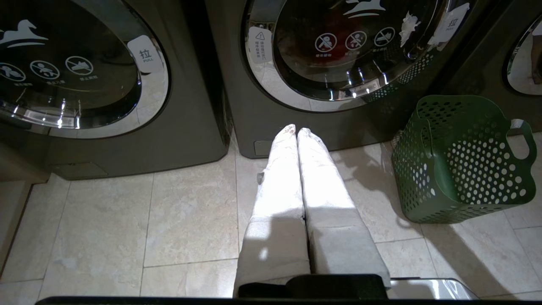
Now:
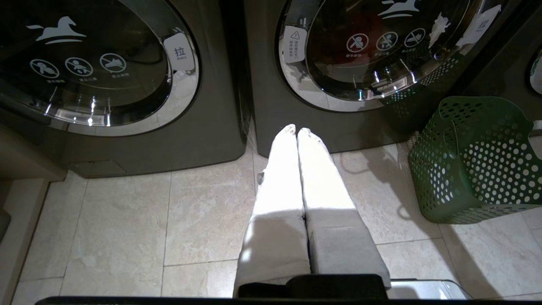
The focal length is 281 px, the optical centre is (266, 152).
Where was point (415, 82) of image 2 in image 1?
[388, 82]
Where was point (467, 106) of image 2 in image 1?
[447, 105]
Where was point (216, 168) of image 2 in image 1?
[198, 169]
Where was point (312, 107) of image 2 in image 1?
[288, 108]
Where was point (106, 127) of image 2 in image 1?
[81, 130]
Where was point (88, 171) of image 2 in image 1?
[70, 173]
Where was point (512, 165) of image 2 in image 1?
[492, 164]
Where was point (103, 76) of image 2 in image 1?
[71, 79]
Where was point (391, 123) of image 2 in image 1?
[372, 123]
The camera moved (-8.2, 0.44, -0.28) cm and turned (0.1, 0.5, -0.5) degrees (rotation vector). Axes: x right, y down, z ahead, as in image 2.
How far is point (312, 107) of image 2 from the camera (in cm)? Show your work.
Same point in image 1: (288, 108)
Lens distortion: small
Without the rotation = (288, 108) rotated by (-0.1, -0.5, 0.5) degrees = (286, 109)
Shift in x = 286 − 312 = -26 px
Pixels from centre = 286 − 266 = 20 px
Depth = (focal length × move right − pixels from centre × move ahead) / shift = (281 × (-8.2) − 20 × (-0.28)) / (-26) = (-2304.2 − (-5.6)) / (-26) = -2298.6 / (-26) = 88.4 cm
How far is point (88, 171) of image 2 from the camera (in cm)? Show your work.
Same point in image 1: (70, 173)
Lens distortion: small
Without the rotation = (70, 173) rotated by (-0.1, -0.5, 0.5) degrees = (66, 172)
Shift in x = 66 − 88 = -22 px
Pixels from centre = 66 − 266 = -200 px
Depth = (focal length × move right − pixels from centre × move ahead) / shift = (281 × (-8.2) − (-200) × (-0.28)) / (-22) = (-2304.2 − 56) / (-22) = -2360.2 / (-22) = 107.3 cm
